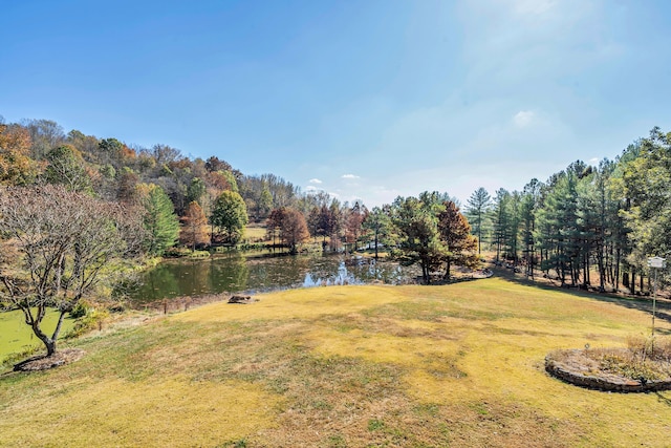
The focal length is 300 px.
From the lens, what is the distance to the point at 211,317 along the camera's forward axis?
56.1ft

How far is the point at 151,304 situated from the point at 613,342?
30827 mm

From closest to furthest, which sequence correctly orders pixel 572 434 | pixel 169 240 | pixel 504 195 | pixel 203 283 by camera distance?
1. pixel 572 434
2. pixel 203 283
3. pixel 169 240
4. pixel 504 195

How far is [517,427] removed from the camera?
6.68m

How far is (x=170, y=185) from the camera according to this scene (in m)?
75.8

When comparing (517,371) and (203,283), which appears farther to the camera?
(203,283)

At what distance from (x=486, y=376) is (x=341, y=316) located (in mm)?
8454

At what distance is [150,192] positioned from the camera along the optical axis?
52.6 metres

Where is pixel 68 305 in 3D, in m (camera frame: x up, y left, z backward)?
(-3.24, 10.56, -11.80)

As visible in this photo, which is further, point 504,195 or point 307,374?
point 504,195

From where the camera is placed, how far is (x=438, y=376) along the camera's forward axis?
9117 mm

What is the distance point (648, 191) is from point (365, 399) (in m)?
18.5

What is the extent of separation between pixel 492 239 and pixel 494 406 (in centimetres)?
5726

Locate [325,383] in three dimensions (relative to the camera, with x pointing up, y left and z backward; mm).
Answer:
(-4729, 296, -8852)

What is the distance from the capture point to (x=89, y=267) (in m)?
14.0

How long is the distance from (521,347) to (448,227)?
2551 centimetres

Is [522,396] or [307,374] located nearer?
[522,396]

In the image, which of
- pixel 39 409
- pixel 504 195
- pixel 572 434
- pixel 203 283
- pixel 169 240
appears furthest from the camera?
pixel 504 195

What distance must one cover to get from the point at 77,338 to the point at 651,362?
23755 millimetres

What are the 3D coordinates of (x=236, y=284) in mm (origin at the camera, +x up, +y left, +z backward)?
(-6918, 11271, -33938)

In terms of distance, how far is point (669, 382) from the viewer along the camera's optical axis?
820 centimetres

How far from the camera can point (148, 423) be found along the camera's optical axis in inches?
277

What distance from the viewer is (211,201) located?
7444 cm
